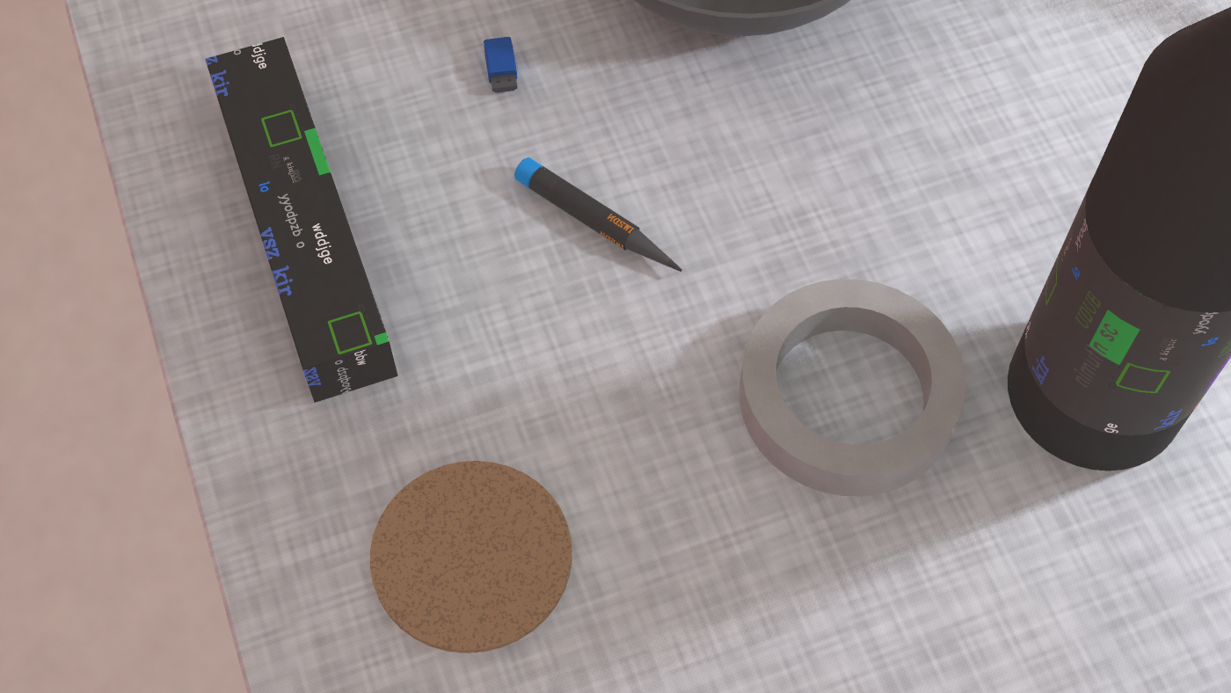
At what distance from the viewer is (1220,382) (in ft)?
2.694

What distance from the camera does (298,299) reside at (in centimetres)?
80.0

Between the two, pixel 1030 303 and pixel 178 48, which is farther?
pixel 178 48

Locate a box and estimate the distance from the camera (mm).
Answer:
(302,221), 822 mm

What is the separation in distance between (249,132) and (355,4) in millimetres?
131

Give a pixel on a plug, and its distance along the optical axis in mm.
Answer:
[500, 64], 905 mm

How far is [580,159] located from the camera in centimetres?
88.7

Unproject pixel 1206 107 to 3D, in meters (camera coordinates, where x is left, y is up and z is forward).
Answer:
(-0.213, 0.086, 0.588)

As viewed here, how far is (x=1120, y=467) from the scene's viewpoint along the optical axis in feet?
2.609

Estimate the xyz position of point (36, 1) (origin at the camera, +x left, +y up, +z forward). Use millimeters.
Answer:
(740, 441, 2084)

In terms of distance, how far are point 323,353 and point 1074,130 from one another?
42.6 cm

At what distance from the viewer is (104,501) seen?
1750 mm

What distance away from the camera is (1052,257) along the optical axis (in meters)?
0.857

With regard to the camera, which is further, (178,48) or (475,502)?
(178,48)

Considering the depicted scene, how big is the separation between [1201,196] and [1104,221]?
0.063 meters

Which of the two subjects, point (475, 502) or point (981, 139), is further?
point (981, 139)

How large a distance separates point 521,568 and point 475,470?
0.183ft

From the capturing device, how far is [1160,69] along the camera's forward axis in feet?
2.007

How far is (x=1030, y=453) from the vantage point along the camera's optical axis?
0.802 metres
